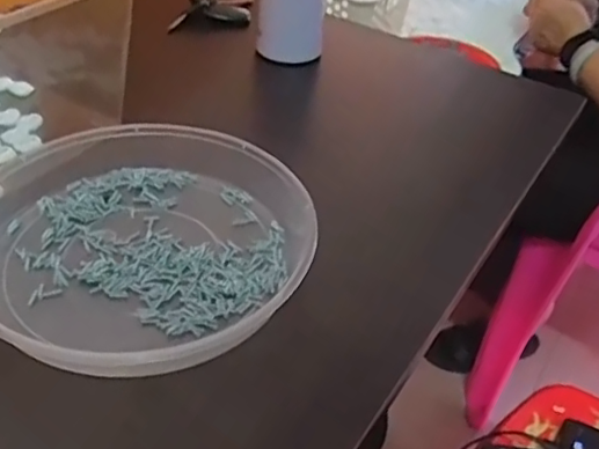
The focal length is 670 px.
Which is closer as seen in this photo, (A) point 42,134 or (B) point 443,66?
(A) point 42,134

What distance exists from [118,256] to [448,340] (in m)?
1.014

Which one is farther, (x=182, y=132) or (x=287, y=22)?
(x=287, y=22)

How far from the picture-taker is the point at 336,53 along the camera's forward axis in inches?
32.54

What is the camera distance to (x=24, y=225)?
492 mm

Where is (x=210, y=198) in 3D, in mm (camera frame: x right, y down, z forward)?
(-71, -21, 534)

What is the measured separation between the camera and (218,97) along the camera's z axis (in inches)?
32.89

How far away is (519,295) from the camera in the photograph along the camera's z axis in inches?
49.81

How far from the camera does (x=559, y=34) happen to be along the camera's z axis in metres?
1.051

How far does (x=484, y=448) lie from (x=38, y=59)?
0.626m

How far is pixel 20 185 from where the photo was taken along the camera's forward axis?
53.2 cm

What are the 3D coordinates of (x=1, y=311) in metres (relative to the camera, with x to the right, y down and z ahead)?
(-0.186, 0.055, 0.420)

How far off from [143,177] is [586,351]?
1.326 m

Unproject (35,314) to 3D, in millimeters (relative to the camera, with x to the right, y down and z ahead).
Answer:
(-168, 57, 428)

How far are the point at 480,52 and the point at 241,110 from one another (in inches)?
15.87

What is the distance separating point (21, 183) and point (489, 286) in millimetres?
950

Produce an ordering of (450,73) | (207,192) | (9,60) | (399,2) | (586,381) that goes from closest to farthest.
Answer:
(207,192), (9,60), (450,73), (399,2), (586,381)

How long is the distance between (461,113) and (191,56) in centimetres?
32.8

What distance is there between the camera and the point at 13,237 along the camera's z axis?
482 millimetres

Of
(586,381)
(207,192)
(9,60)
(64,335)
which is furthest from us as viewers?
(586,381)

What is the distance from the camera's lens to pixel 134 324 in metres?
0.427

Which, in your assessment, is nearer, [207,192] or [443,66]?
[207,192]

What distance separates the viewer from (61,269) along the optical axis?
0.457 meters
